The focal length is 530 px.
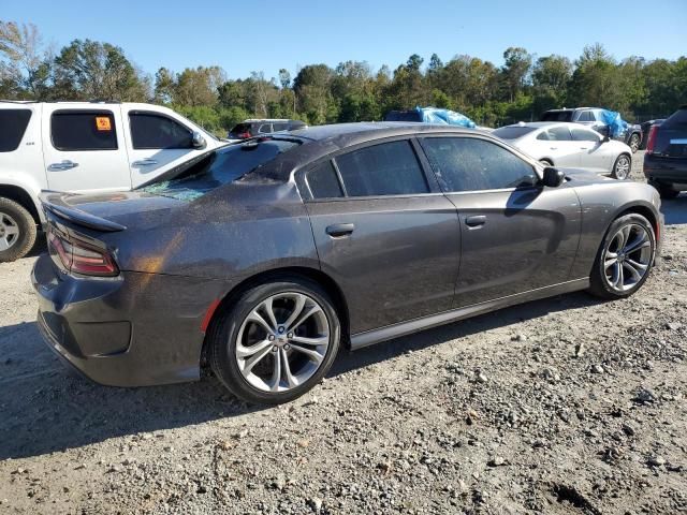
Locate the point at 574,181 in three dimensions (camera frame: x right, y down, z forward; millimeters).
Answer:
(1851, -606, 4277)

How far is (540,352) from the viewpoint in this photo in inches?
144

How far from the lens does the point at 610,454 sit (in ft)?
8.37

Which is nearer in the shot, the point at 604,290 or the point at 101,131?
the point at 604,290

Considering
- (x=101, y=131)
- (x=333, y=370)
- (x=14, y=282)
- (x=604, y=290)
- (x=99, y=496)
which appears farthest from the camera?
(x=101, y=131)

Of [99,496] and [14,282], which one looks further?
[14,282]

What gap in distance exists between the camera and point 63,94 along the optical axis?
45.2 metres

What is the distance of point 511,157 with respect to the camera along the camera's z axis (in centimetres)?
401

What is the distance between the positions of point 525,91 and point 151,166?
65031mm

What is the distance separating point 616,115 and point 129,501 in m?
24.5

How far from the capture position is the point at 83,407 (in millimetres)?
3084

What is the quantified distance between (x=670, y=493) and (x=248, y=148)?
2.99m

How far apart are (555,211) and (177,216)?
8.92ft

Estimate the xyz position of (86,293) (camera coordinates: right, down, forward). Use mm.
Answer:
(-1247, 174, 2592)

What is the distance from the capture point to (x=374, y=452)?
262 cm

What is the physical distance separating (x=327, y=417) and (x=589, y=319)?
2.42 meters

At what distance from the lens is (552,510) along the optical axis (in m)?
2.22

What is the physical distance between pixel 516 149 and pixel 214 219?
7.96ft

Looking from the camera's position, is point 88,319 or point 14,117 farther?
point 14,117

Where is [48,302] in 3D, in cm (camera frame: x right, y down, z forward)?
(-153, 23, 277)

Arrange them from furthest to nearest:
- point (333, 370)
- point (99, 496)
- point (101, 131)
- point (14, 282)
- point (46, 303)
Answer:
1. point (101, 131)
2. point (14, 282)
3. point (333, 370)
4. point (46, 303)
5. point (99, 496)

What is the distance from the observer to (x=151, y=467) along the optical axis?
256 cm

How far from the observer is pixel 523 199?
3857mm
